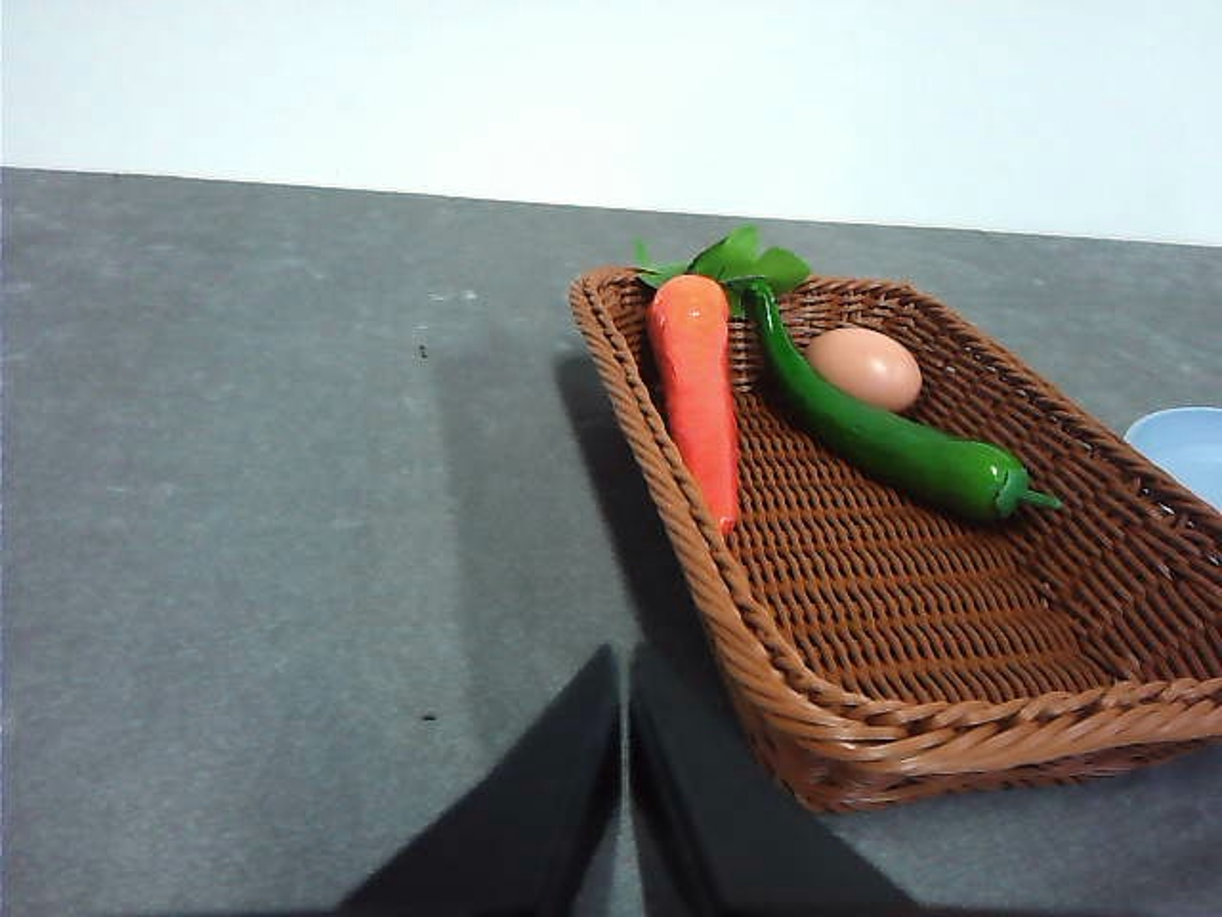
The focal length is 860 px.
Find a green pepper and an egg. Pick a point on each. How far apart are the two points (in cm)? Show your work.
Green pepper: pixel (969, 478), depth ≈ 34.9 cm
Egg: pixel (863, 362), depth ≈ 41.8 cm
Gap in the image plane ≈ 5.9 cm
Depth gap = 41.8 - 34.9 = 6.9 cm
Total distance = sqrt(gap in the image plane^2 + depth gap^2) = sqrt(5.9^2 + 6.9^2) = 9.1 cm
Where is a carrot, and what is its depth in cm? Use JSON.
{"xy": [690, 314], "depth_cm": 39.3}
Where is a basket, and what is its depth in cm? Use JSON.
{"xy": [909, 650], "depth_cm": 30.1}
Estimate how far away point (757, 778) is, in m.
0.085
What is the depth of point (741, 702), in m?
0.235
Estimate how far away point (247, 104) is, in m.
0.631
